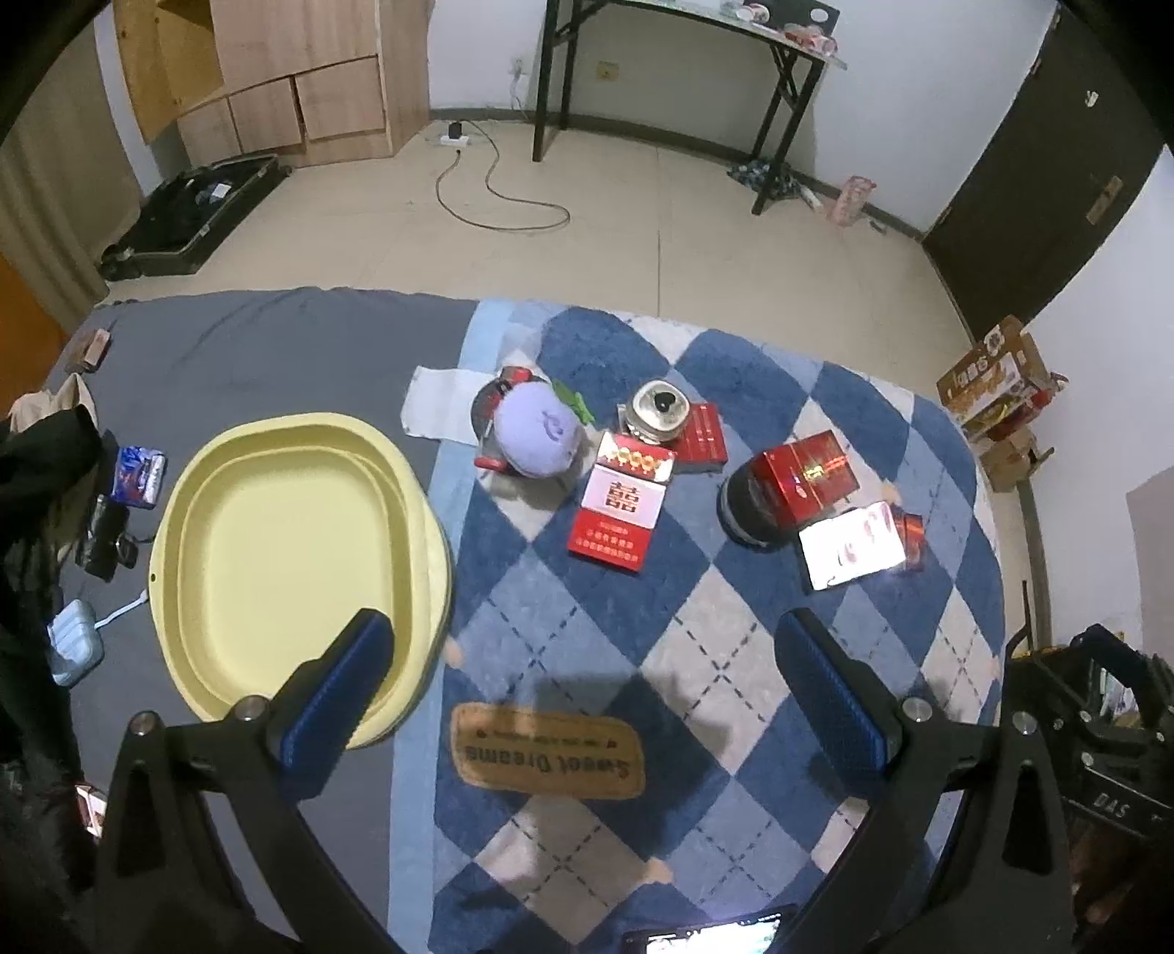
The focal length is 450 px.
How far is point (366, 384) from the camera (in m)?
0.371
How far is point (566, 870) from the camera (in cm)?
25.8
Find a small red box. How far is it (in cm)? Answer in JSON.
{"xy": [613, 541], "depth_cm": 32.3}
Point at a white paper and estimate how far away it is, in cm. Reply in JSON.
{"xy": [438, 402], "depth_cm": 36.9}
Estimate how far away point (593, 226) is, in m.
1.161
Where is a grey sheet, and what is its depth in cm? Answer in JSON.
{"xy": [291, 369], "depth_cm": 36.6}
